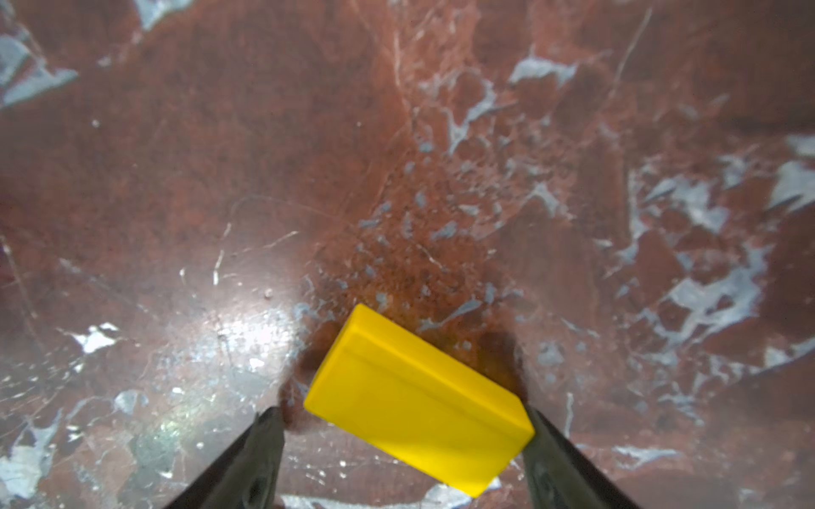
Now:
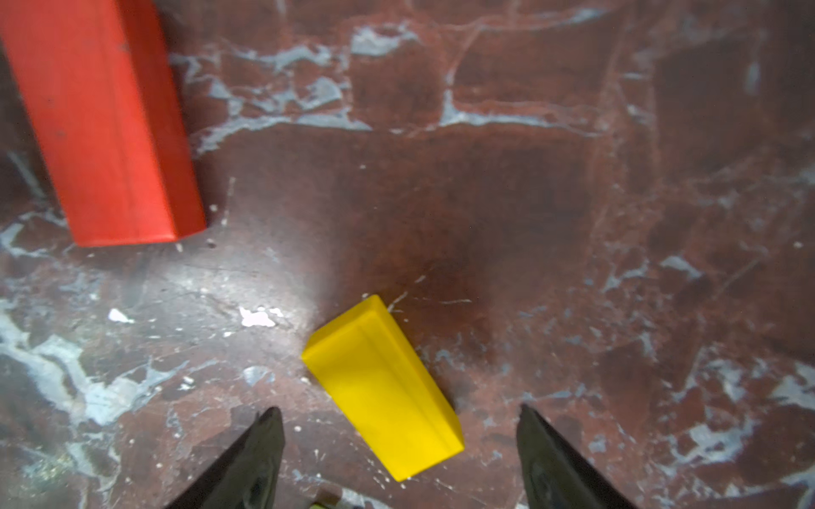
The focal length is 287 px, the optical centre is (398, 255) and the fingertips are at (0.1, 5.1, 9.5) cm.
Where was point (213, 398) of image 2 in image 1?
[105, 440]
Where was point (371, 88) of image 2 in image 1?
[52, 22]
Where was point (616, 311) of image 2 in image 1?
[483, 172]
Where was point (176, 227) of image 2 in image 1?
out of view
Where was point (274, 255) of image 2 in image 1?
[71, 265]
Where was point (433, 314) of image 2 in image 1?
[265, 265]
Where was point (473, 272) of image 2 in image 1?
[282, 195]
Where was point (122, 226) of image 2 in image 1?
out of view
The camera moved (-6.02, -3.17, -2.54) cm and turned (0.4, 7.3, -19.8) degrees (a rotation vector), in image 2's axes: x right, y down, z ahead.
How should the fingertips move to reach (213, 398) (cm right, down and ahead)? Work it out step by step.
Match in image 1: (105, 440)
Lens distortion: small
Corrected for the turn = (105, 440) rotated by (-0.4, -7.3, 19.8) degrees = (-41, 338)
Shift in x = -41 - 213 = -254 px
Pixels from centre = -41 - 398 = -439 px
Depth = (focal length * move right - pixels from centre * move ahead) / shift = (287 * (-6.02) - (-439) * (-2.54)) / (-254) = (-1727.74 - 1115.06) / (-254) = -2842.8 / (-254) = 11.2 cm
Right of the camera ~ -7.2 cm
Down from the camera ~ 5.2 cm
Offset = (right, down, depth) - fingertips = (-7.2, 5.2, 11.2) - (0.1, 5.1, 9.5) = (-7.3, 0.1, 1.7) cm
Would closing now pinch that exact spot? no
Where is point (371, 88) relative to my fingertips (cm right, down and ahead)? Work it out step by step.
Match in image 1: (52, 22)
Lens distortion: small
Corrected for the turn = (52, 22) rotated by (-0.4, -7.3, 19.8) degrees = (75, -138)
Shift in x = 75 - 371 = -296 px
Pixels from centre = 75 - 398 = -323 px
Depth = (focal length * move right - pixels from centre * move ahead) / shift = (287 * (-6.02) - (-323) * (-2.54)) / (-296) = (-1727.74 - 820.42) / (-296) = -2548.16 / (-296) = 8.6 cm
Right of the camera ~ -0.8 cm
Down from the camera ~ -4.7 cm
Offset = (right, down, depth) - fingertips = (-0.8, -4.7, 8.6) - (0.1, 5.1, 9.5) = (-0.9, -9.8, -0.9) cm
Would closing now pinch that exact spot? no
